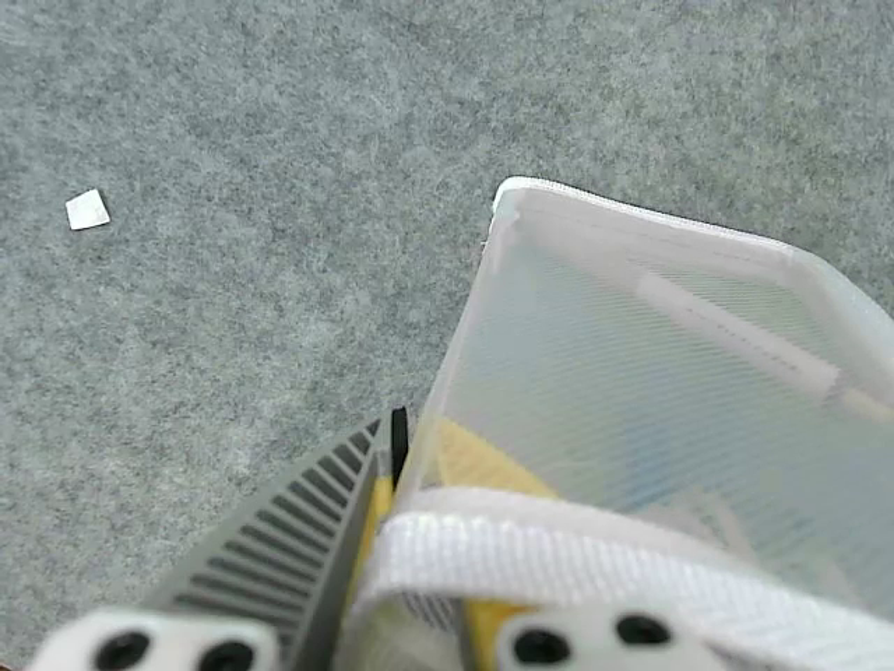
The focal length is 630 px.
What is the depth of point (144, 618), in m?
0.056
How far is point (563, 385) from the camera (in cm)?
18.2
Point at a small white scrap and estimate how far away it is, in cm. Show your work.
Location: (88, 213)
Endpoints: (68, 216), (104, 204)
Span in the image = sqrt((104 - 68)^2 + (216 - 204)^2) = 38 px
Actual span ≈ 1.4 cm
Depth = focal length * actual span / span in the image = 630 * 1.4 / 38 = 23.2 cm
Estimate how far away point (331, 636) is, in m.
0.066
